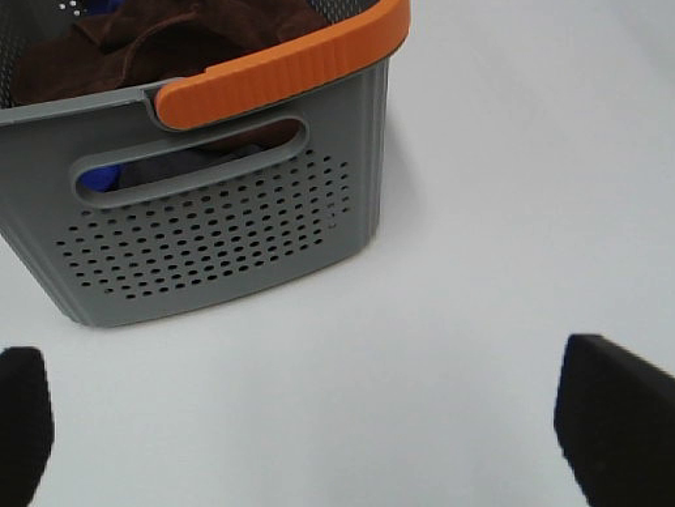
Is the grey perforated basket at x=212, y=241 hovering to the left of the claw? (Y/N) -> Y
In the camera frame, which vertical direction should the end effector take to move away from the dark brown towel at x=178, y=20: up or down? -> down
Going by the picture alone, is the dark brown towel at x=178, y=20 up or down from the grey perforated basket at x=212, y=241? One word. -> up
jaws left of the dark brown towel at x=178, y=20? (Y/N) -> N
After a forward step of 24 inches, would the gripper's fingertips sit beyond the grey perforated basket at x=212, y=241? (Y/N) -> Y
